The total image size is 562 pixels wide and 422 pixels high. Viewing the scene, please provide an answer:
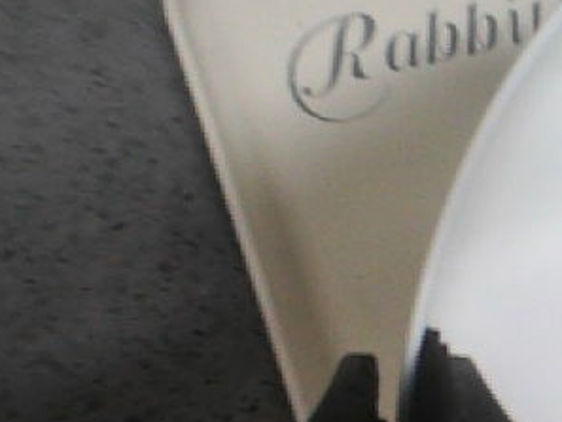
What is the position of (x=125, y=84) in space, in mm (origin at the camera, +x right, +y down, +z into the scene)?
(-41, -34, 258)

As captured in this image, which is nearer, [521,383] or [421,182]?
[521,383]

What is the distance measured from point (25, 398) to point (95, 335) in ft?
0.068

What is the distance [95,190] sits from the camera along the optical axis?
0.247 meters

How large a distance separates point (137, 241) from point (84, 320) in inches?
0.93

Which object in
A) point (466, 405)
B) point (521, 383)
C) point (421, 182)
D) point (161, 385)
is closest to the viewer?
point (466, 405)

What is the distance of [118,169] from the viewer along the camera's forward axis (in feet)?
0.818

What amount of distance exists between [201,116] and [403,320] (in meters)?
0.075

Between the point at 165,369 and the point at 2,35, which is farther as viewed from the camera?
the point at 2,35

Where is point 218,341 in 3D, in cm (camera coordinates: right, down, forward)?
(-1.5, 3.3, 23.8)

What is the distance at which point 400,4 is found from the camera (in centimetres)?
27.5

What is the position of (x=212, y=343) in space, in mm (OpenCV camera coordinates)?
(-17, 33, 237)

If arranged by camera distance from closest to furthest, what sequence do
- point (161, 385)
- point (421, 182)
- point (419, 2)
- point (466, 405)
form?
point (466, 405), point (161, 385), point (421, 182), point (419, 2)

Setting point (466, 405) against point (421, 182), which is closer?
point (466, 405)

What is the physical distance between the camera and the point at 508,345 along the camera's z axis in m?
0.143

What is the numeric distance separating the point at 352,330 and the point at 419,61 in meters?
0.083

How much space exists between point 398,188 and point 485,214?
0.111 meters

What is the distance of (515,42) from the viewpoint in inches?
10.82

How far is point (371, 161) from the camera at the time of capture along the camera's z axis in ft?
0.836

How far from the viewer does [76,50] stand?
259 mm

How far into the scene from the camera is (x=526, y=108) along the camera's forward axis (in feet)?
0.464

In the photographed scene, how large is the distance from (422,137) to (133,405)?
4.11 inches

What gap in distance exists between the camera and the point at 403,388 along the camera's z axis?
4.89 inches
